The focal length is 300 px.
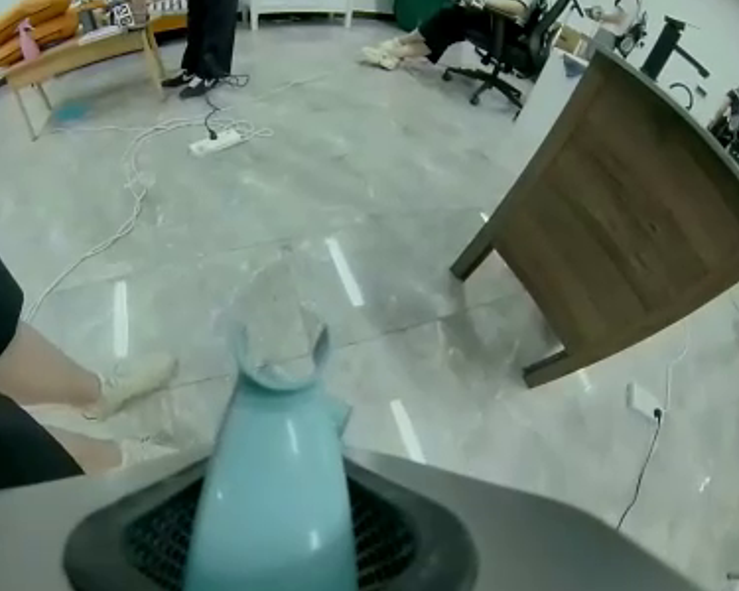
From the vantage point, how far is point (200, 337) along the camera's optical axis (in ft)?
2.328

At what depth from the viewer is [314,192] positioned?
1.076 m

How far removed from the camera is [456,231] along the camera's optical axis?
1151mm

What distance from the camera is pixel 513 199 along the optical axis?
743 mm

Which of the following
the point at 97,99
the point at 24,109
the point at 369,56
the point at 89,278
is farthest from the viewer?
the point at 369,56

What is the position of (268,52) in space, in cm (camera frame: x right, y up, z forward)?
(-61.6, 180.1, 173.3)

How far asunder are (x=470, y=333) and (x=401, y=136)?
3.332ft

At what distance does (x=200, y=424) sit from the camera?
61.3cm

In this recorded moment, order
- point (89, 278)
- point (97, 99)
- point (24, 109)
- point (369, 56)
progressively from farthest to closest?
point (369, 56) > point (97, 99) > point (24, 109) > point (89, 278)

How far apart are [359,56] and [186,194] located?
186.8 cm

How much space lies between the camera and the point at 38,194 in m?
0.750

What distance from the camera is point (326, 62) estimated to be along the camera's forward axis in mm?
1769

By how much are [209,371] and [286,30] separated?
9.561ft

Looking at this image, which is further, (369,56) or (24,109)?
(369,56)

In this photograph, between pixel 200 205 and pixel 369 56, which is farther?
pixel 369 56

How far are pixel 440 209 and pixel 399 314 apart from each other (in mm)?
521

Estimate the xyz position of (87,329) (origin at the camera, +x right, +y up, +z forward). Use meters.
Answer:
(-0.805, -0.108, 0.610)

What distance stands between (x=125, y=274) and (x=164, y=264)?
138 mm

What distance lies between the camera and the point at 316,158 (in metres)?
1.182

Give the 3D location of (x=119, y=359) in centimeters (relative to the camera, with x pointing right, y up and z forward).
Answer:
(-66.6, -18.4, 61.1)

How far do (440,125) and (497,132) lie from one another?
40.8 centimetres

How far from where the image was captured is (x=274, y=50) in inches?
69.71

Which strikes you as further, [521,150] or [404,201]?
[521,150]
